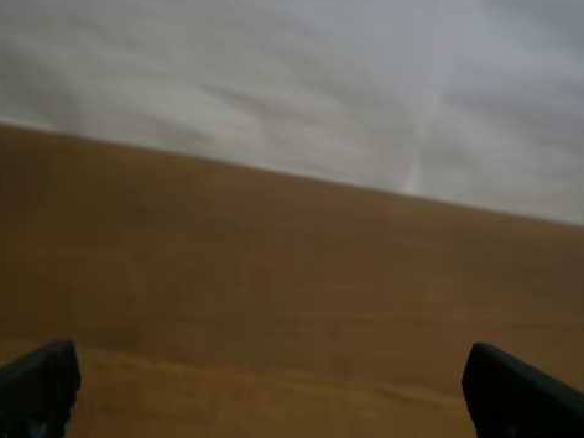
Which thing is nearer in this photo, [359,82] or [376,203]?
[359,82]

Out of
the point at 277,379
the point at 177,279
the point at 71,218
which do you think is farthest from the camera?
the point at 71,218

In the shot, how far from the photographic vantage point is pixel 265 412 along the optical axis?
278mm

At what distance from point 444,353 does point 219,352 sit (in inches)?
8.07

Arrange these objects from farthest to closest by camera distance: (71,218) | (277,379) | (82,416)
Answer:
(71,218), (277,379), (82,416)

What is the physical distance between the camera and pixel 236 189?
0.56 metres

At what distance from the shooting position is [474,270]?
20.30 inches

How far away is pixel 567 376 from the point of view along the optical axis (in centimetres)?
38.3

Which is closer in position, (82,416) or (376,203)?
(82,416)

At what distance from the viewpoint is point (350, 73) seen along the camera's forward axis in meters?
0.58

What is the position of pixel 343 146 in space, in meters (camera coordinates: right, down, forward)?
(0.079, -0.113, 0.632)

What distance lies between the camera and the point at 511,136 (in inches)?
25.05

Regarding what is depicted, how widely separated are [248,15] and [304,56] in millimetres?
94

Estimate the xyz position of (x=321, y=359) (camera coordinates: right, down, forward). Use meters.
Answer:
(0.024, 0.115, 0.331)

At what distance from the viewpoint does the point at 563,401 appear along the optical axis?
0.07m

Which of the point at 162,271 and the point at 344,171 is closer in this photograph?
the point at 162,271

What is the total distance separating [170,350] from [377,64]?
470mm

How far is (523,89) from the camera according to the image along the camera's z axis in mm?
600

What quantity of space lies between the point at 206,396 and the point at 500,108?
1.893ft

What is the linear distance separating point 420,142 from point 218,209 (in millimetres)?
337

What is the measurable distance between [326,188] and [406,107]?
0.553 feet

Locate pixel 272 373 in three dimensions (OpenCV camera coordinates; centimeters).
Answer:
(-1.5, 11.9, 30.8)

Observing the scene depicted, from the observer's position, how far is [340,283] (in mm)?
428
